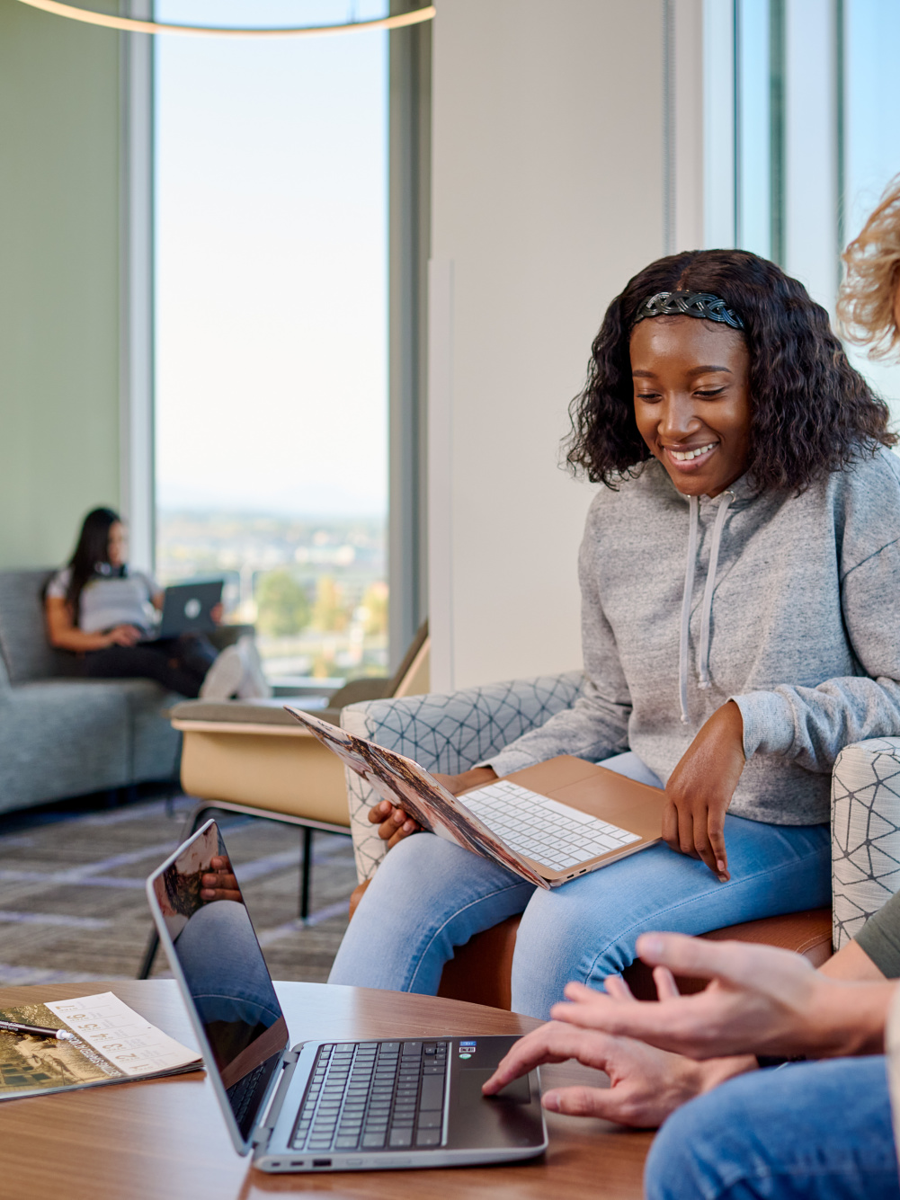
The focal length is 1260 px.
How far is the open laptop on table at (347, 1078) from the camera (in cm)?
90.2
